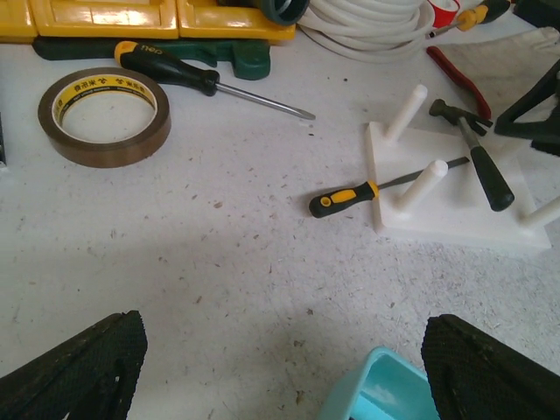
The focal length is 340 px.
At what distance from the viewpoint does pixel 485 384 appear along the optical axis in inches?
2.63

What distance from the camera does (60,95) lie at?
277 mm

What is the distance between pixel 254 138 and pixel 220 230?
10.2 cm

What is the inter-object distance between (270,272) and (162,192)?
10.8 cm

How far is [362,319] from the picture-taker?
248 mm

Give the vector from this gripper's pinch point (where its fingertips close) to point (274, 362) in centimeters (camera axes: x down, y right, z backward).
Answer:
(6.3, -0.8, -12.7)

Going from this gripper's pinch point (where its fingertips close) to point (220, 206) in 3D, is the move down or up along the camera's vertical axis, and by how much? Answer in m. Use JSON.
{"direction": "up", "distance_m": 0.039}

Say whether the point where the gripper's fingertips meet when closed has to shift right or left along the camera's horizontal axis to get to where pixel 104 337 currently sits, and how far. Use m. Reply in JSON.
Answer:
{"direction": "left", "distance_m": 0.042}

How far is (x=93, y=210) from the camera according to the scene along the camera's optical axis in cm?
25.2

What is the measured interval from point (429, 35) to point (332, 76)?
0.573 feet

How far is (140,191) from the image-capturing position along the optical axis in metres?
0.268

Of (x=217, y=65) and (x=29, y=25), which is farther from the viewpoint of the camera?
(x=217, y=65)

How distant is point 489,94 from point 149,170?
1.267ft

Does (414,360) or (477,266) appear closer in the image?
(414,360)

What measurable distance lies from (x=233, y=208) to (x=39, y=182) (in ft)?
0.482

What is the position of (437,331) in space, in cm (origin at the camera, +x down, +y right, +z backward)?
(3.0, 3.9, -8.7)

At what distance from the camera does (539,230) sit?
0.996 ft

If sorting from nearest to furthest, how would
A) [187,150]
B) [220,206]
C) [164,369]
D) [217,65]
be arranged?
1. [164,369]
2. [220,206]
3. [187,150]
4. [217,65]

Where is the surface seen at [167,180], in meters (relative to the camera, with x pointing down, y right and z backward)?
(-0.027, -0.096, -0.278)

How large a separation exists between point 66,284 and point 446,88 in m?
0.442

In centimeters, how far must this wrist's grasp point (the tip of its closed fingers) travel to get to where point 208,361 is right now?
14.2

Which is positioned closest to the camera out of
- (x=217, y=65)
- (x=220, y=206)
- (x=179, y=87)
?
(x=220, y=206)

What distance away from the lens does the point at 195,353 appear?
21.6cm

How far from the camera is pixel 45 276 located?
0.732ft

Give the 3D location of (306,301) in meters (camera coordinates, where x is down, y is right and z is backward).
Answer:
(0.063, 0.015, -0.247)

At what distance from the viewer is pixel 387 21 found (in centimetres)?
38.8

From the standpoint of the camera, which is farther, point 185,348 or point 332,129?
point 332,129
